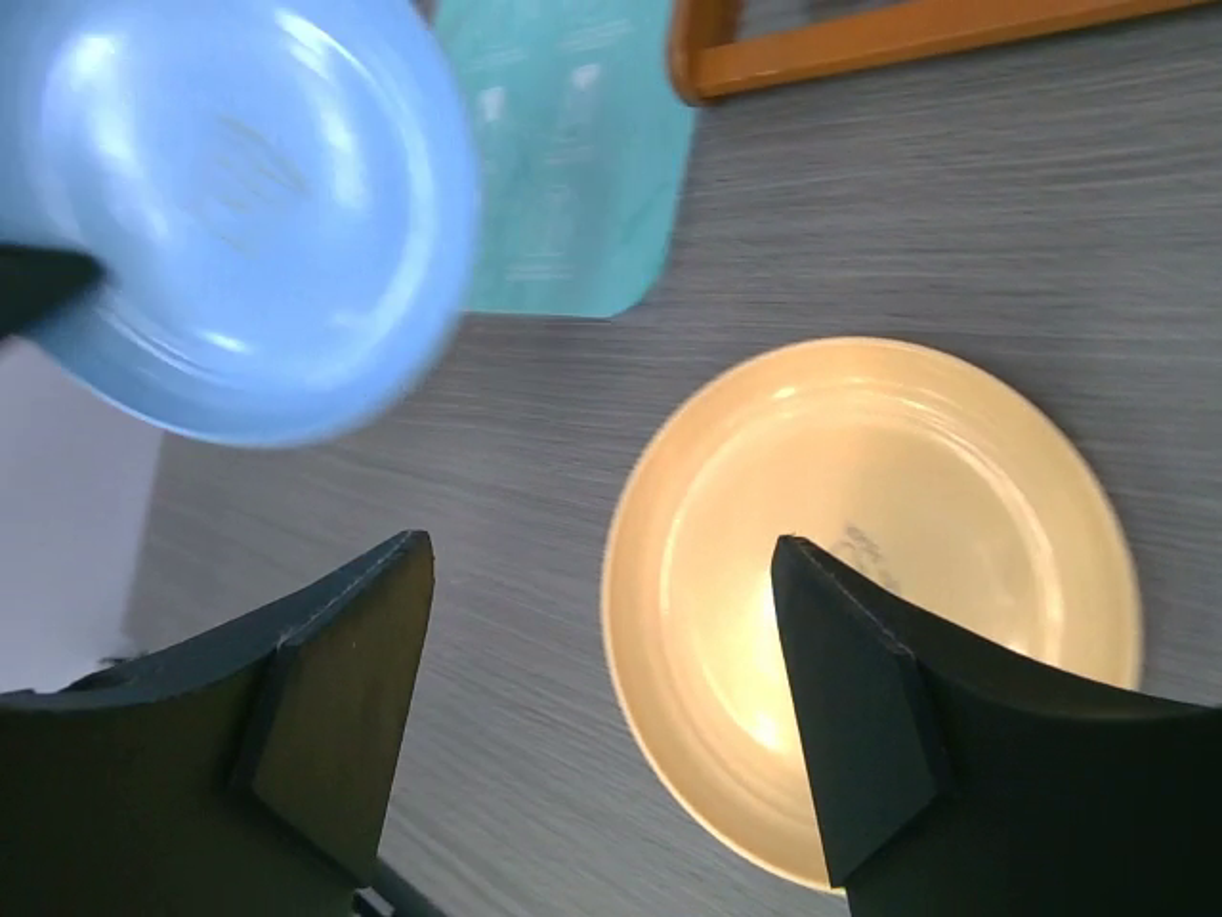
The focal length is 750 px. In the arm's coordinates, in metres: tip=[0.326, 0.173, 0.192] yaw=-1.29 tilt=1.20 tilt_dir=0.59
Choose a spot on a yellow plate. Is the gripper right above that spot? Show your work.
Yellow plate: pixel (927, 509)
Where the gripper would land: (890, 586)
Offset right in the picture ≈ 0.018 m
Offset up in the picture ≈ 0.027 m
Picture right, in the arm's axes = (cos(yaw), sin(yaw)) = (cos(-1.29), sin(-1.29)) = (0.277, -0.961)
Picture up, in the arm's axes = (-sin(yaw), cos(yaw)) = (0.961, 0.277)
Move = offset right × picture right + offset up × picture up = 0.018 × (0.277, -0.961) + 0.027 × (0.961, 0.277) = (0.031, -0.010) m
New position = tip + move = (0.326, 0.173) + (0.031, -0.010) = (0.357, 0.163) m
Length of the move = √(0.031² + (-0.010)²) = 0.033 m
Lined up (within 0.02 m)? 0.033 ≥ 0.02, so no
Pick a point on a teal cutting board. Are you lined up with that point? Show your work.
Teal cutting board: pixel (575, 172)
Where the gripper would land: (890, 586)
Offset right in the picture ≈ -0.153 m
Offset up in the picture ≈ 0.234 m
Picture right, in the arm's axes = (cos(yaw), sin(yaw)) = (cos(-1.29), sin(-1.29)) = (0.277, -0.961)
Picture up, in the arm's axes = (-sin(yaw), cos(yaw)) = (0.961, 0.277)
Move = offset right × picture right + offset up × picture up = -0.153 × (0.277, -0.961) + 0.234 × (0.961, 0.277) = (0.182, 0.212) m
New position = tip + move = (0.326, 0.173) + (0.182, 0.212) = (0.508, 0.385) m
Length of the move = √(0.182² + 0.212²) = 0.279 m
Lined up (within 0.02 m)? 0.279 ≥ 0.02, so no
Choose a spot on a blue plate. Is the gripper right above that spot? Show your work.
Blue plate: pixel (237, 211)
Where the gripper would land: (890, 586)
Offset right in the picture ≈ -0.181 m
Offset up in the picture ≈ 0.142 m
Picture right, in the arm's axes = (cos(yaw), sin(yaw)) = (cos(-1.29), sin(-1.29)) = (0.277, -0.961)
Picture up, in the arm's axes = (-sin(yaw), cos(yaw)) = (0.961, 0.277)
Move = offset right × picture right + offset up × picture up = -0.181 × (0.277, -0.961) + 0.142 × (0.961, 0.277) = (0.086, 0.213) m
New position = tip + move = (0.326, 0.173) + (0.086, 0.213) = (0.412, 0.386) m
Length of the move = √(0.086² + 0.213²) = 0.230 m
Lined up (within 0.02 m)? 0.230 ≥ 0.02, so no
